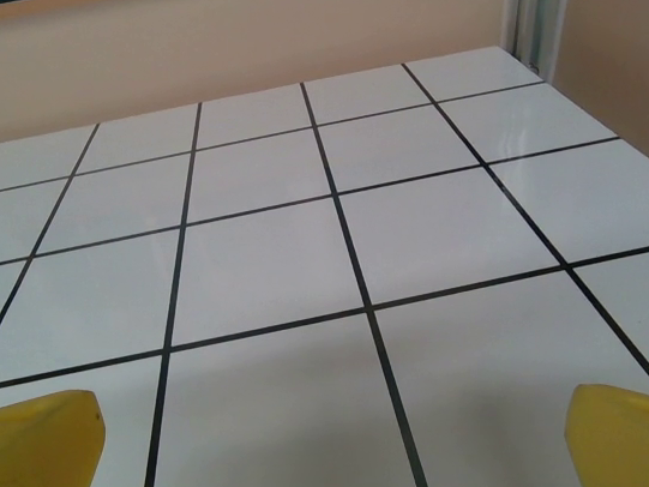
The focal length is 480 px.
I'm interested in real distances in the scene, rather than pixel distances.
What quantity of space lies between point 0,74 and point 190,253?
303 millimetres

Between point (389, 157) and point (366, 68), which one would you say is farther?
point (366, 68)

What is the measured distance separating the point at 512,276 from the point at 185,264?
17.9 cm

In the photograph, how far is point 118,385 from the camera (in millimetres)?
217

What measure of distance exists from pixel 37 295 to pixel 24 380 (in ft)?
0.204

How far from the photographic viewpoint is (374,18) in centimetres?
44.9

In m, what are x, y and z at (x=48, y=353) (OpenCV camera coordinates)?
(-0.139, 0.055, 0.237)

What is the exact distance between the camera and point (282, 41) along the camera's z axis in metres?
0.448

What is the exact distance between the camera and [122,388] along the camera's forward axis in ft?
0.706

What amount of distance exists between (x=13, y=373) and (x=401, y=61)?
42.0 cm

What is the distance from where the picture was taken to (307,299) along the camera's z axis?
9.49 inches

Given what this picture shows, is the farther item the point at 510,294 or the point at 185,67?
the point at 185,67

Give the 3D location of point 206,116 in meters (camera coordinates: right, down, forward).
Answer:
(-0.107, -0.115, 0.428)

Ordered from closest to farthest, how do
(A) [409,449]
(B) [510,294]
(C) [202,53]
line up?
(A) [409,449], (B) [510,294], (C) [202,53]

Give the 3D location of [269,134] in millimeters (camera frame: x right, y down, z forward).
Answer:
(-45, -88, 385)

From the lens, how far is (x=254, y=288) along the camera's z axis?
0.252 metres

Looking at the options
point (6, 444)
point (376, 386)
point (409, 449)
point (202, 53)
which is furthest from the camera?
point (202, 53)

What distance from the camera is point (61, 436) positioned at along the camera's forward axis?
0.081m

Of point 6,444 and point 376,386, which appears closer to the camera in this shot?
point 6,444

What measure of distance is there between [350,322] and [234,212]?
12.2cm

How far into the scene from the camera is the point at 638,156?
0.966 feet

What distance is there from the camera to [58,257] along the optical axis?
0.298m

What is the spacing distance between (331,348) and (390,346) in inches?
1.04
